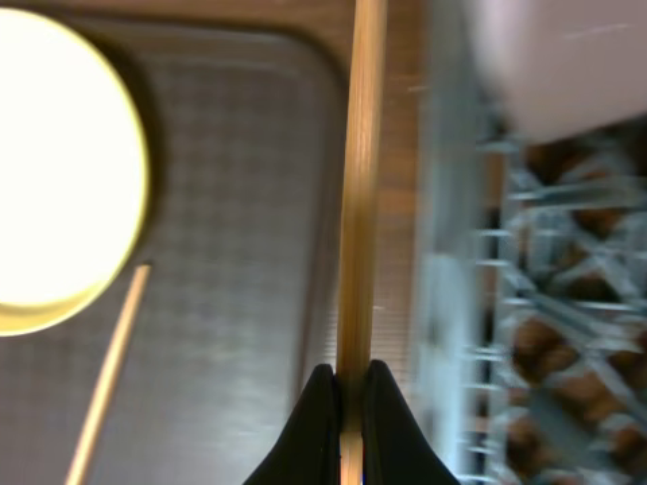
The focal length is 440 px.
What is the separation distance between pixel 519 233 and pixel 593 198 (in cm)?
4.1

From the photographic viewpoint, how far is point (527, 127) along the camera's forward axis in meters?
0.159

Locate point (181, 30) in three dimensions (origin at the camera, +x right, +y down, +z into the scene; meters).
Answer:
(-0.081, -0.122, 0.253)

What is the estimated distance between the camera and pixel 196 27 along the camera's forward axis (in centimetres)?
25.3

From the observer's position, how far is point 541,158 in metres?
0.229

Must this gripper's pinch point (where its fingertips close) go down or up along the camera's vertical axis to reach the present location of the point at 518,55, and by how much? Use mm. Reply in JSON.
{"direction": "up", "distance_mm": 95}

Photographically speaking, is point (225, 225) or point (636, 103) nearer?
point (636, 103)

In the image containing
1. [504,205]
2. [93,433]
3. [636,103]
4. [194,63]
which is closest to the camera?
[636,103]

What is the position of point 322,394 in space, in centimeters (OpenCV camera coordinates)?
(0.0, 2.7, 7.9)

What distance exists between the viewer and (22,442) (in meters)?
0.285

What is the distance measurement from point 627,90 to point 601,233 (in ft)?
0.322

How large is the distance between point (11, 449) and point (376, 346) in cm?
24.4

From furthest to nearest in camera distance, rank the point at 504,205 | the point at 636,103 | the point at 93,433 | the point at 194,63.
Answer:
the point at 93,433, the point at 194,63, the point at 504,205, the point at 636,103

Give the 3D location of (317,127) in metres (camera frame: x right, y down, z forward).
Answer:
(-0.003, -0.065, 0.249)

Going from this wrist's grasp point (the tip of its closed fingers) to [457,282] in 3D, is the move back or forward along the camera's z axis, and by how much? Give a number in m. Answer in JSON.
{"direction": "forward", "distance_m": 0.141}

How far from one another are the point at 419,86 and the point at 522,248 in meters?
0.105

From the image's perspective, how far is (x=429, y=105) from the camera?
0.788 ft

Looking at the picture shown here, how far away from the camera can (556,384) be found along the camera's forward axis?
23.6 centimetres

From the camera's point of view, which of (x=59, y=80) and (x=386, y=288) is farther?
(x=59, y=80)

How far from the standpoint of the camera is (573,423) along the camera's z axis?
9.27 inches

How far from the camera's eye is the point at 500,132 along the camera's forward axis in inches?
8.93

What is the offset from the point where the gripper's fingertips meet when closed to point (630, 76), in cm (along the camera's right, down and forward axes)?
(10.0, -9.1, 4.8)

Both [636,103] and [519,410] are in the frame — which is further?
[519,410]

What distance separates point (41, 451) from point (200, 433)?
107 millimetres

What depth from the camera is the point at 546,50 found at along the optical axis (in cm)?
13.8

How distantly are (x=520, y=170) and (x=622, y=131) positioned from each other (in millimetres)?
54

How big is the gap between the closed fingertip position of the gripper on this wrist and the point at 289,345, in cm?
16.6
